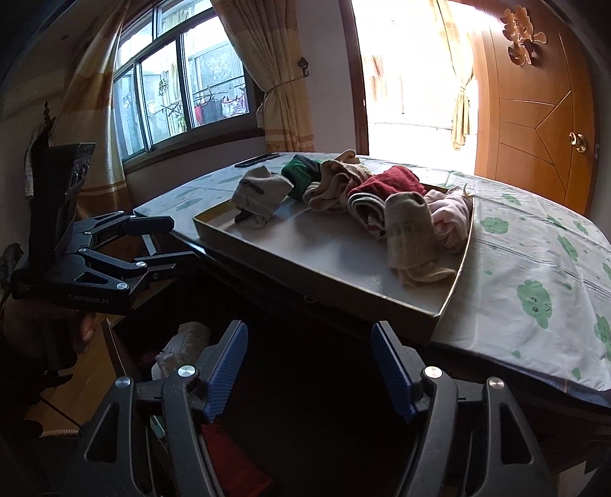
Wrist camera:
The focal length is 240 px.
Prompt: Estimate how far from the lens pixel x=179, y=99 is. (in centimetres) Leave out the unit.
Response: 121

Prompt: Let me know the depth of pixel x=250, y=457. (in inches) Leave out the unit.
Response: 6

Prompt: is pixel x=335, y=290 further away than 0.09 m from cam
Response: Yep.

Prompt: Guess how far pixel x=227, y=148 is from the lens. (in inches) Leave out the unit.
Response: 48

